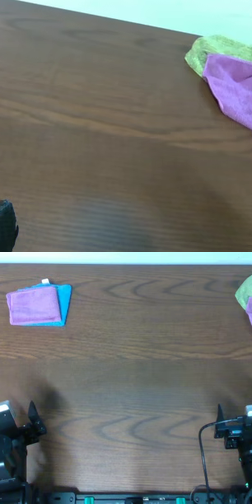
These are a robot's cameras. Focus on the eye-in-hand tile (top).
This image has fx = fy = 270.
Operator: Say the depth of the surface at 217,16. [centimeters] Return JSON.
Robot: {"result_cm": 56.9}
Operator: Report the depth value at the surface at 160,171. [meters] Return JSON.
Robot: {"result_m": 0.295}
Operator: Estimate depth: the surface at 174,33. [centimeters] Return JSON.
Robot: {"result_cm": 56.9}
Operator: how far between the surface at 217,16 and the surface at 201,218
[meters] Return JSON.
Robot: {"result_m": 0.471}
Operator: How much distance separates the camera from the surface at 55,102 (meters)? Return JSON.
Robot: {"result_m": 0.356}
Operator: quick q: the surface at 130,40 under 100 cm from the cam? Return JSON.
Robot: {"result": true}
